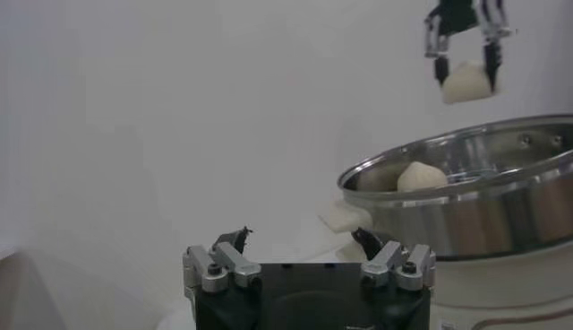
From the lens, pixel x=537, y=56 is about 72.8 cm away.
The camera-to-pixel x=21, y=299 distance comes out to 63.1 cm.
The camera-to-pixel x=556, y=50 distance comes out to 73.2 cm.
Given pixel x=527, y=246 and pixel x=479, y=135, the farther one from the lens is pixel x=479, y=135.
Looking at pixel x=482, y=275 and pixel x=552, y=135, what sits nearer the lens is pixel x=482, y=275.
